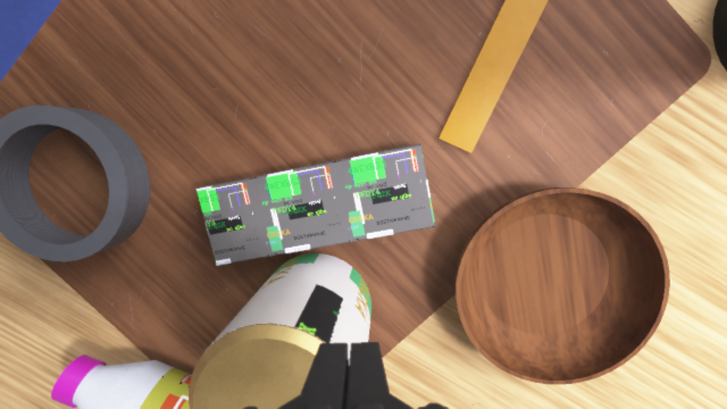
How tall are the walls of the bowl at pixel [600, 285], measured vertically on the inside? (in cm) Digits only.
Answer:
2.5
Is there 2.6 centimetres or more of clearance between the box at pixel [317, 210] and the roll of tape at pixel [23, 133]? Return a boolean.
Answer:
True
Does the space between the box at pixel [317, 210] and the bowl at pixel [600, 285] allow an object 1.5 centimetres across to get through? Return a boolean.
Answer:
True
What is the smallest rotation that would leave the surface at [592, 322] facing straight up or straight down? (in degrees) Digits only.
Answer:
31
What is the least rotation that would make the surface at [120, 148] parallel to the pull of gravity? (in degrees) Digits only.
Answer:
1
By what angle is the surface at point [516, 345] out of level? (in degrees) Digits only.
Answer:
41
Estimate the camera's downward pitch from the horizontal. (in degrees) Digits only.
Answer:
80
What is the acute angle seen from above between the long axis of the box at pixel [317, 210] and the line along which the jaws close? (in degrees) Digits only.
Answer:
10
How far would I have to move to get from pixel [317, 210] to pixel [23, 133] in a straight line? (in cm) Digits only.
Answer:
19.4
